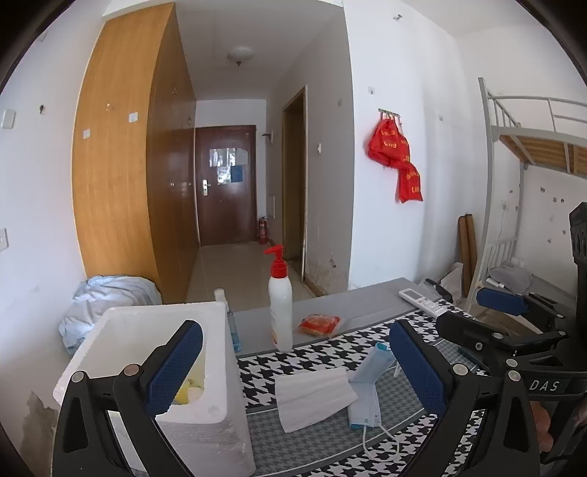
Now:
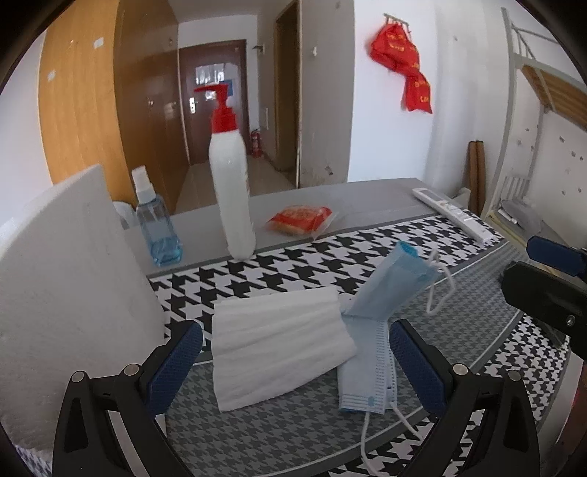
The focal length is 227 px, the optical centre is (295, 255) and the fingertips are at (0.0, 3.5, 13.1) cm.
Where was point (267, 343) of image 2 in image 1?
[310, 397]
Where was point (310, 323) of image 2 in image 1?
[331, 386]
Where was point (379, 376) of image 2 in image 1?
[370, 410]
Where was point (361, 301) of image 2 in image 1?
[358, 373]
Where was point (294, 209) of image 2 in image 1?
[315, 318]
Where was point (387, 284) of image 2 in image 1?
[372, 364]
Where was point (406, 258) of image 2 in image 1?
[380, 351]
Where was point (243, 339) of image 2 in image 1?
[296, 396]
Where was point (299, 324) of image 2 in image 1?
[326, 387]
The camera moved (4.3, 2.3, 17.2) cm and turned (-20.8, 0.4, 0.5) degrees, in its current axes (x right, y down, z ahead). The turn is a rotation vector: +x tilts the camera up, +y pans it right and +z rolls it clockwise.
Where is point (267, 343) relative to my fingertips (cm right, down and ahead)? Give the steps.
Match in image 1: (310, 397)
Lens distortion: too large to triangulate
Depth by eye ≈ 17.5 cm
Right of the camera ≈ -2.2 cm
Down from the camera ≈ 7.2 cm
From the fingertips = (right, down, depth) − fingertips = (-2.2, 7.2, 17.5) − (0.0, 3.5, 13.1) = (-2.2, 3.7, 4.4) cm
Would the fingertips close on that exact spot? no
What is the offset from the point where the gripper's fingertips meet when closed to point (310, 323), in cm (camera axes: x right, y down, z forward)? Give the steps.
Match in image 1: (331, 386)
Lens distortion: too large to triangulate
Depth by eye ≈ 18.7 cm
Right of the camera ≈ 1.3 cm
Down from the camera ≈ 5.8 cm
From the fingertips = (right, down, depth) − fingertips = (1.3, 5.8, 18.7) − (0.0, 3.5, 13.1) = (1.3, 2.3, 5.6) cm
Would the fingertips close on that exact spot? no
